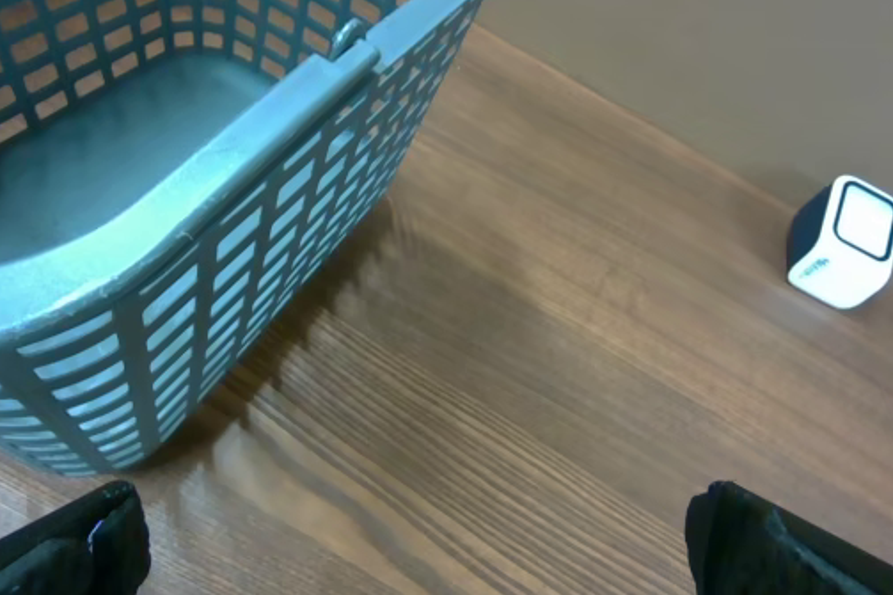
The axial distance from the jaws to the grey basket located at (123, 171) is 14.6 inches.
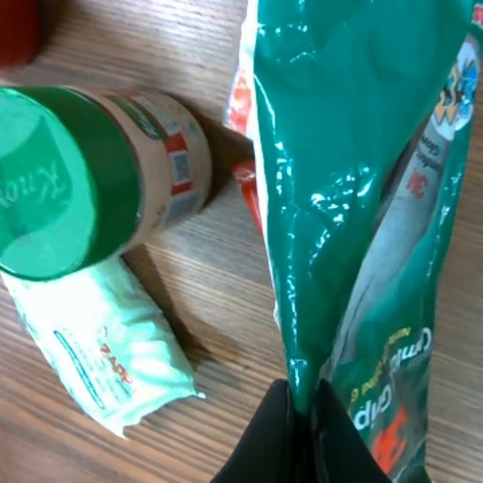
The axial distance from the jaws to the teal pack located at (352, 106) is 0.5 inches.
